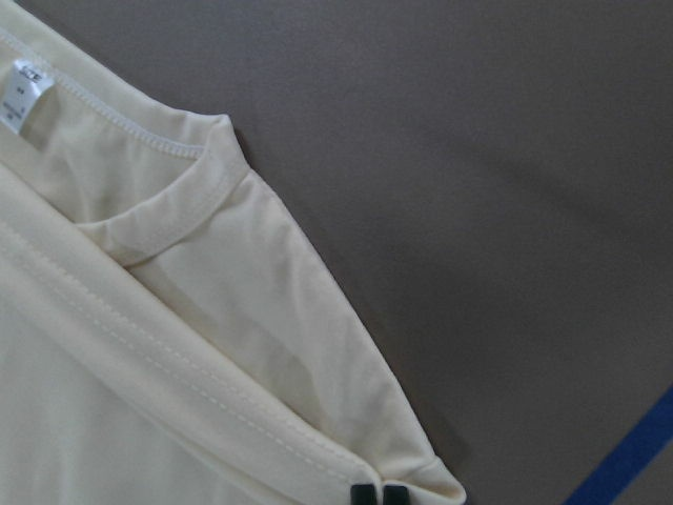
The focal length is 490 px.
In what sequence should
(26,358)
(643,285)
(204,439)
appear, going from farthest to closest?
(26,358) → (204,439) → (643,285)

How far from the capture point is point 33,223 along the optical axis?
0.193 metres

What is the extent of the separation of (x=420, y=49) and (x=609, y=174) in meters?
0.073

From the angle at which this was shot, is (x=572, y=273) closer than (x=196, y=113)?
Yes

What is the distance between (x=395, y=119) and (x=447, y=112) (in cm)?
1.7

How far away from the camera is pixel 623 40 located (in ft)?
0.496

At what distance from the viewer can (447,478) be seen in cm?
16.0

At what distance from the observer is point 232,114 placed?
0.178m

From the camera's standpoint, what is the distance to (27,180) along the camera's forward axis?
0.650 feet

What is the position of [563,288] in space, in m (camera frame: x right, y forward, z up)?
(0.072, 0.155, -0.012)

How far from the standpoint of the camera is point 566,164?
155 mm

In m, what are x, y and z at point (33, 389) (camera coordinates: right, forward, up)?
(-0.124, 0.197, -0.056)

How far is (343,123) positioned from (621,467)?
5.65 inches

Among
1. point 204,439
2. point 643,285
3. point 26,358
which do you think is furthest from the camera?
point 26,358

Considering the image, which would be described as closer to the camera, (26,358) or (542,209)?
(542,209)

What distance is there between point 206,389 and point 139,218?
0.069 meters

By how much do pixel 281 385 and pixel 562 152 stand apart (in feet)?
0.407

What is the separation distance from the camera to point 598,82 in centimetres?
15.3

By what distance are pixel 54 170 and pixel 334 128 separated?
0.378 feet

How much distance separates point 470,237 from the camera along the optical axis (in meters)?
0.161

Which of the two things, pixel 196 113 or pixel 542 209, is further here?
pixel 196 113

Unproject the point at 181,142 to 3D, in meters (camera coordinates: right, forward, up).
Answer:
(-0.058, 0.182, 0.040)

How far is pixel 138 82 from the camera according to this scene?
186 mm
